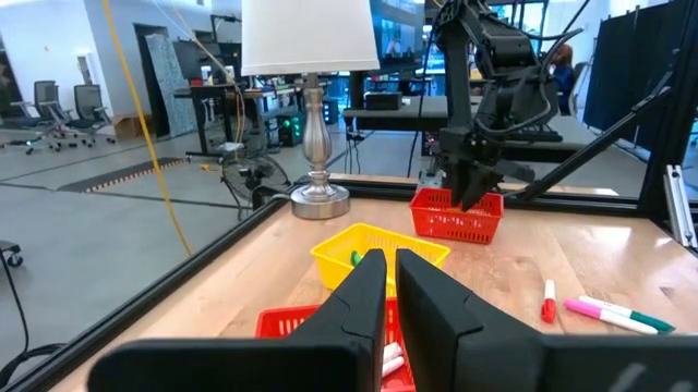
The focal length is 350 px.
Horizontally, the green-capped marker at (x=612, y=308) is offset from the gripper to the right.
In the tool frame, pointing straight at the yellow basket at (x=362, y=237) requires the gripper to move down.
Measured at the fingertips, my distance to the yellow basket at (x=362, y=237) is 43.5 centimeters.
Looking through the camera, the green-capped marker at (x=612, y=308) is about 40.9 centimeters away.
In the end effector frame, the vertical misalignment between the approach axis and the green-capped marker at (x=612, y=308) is 20.4 centimeters down.
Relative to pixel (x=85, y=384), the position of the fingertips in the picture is higher.
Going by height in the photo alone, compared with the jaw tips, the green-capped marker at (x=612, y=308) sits lower.
